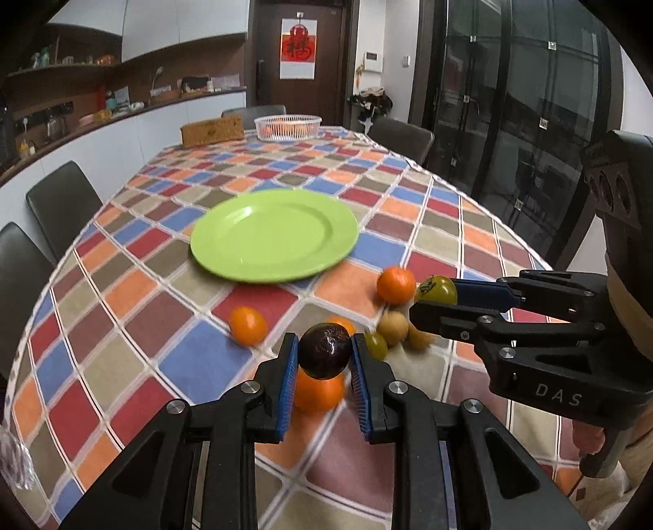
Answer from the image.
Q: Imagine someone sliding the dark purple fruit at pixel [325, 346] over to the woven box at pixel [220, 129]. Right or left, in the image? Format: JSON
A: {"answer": "left"}
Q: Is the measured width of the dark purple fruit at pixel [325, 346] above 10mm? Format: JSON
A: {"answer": true}
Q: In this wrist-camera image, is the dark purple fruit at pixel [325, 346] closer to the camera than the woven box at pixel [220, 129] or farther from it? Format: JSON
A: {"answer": "closer"}
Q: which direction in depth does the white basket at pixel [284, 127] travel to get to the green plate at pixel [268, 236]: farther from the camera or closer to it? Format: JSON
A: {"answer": "closer"}
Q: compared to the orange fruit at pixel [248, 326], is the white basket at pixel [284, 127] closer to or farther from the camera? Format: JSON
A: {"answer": "farther"}
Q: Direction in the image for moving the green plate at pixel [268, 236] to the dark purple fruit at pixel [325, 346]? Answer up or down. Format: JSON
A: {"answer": "down"}
